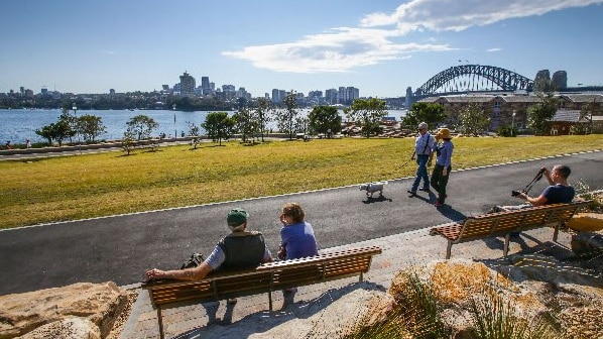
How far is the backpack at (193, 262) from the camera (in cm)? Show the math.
Endpoints: (182, 269), (199, 253)
True size ≈ 34.8 cm
Apparent size = √((199 - 182)² + (269 - 253)²) = 23 px
Focal length ≈ 370 px
Distance from the camera = focal length · true size / apparent size = 370 · 34.8 / 23 = 559.8 cm
